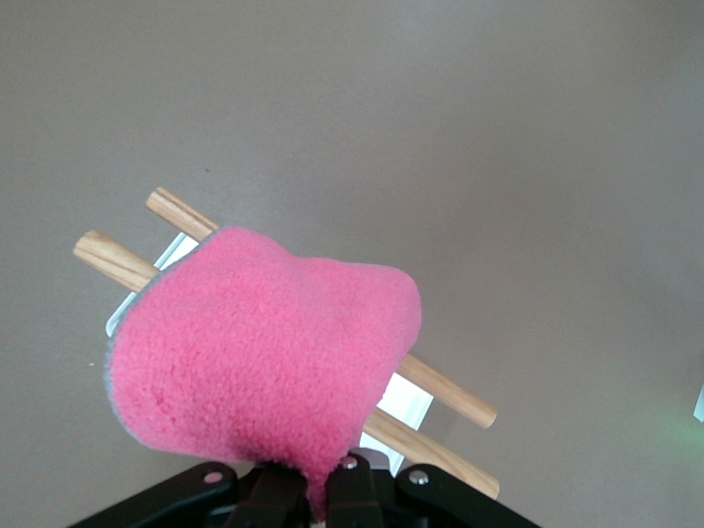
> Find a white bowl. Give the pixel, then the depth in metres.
This image doesn't seem to have a white bowl in it.
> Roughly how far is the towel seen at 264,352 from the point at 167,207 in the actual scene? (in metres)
Roughly 0.135 meters in a straight line.
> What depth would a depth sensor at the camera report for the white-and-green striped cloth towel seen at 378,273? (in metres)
I can't tell, because I don't see any white-and-green striped cloth towel.
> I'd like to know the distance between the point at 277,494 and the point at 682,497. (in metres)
0.475 meters or so.
